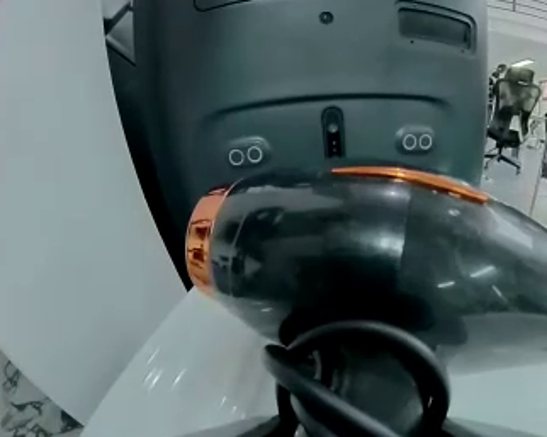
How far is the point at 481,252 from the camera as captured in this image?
0.217 ft

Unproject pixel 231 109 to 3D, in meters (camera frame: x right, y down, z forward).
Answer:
(-0.059, -0.145, 0.363)

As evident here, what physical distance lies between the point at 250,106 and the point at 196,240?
0.940 feet

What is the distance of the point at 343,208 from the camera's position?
0.270 ft

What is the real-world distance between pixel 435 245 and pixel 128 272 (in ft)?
1.258

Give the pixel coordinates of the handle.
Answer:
(394,386)

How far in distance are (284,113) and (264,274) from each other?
304 millimetres

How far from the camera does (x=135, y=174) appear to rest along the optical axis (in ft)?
1.205

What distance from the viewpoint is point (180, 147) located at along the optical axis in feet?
1.348

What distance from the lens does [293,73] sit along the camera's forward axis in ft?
1.073

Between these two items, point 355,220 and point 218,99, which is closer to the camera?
point 355,220

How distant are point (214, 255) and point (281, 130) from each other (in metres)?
0.291

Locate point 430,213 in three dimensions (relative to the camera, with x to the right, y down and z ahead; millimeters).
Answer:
(50, -4, 74)

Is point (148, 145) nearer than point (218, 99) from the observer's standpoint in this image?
No

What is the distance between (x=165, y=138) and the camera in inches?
16.38

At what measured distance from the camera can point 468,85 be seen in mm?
297

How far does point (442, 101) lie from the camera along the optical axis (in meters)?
0.307
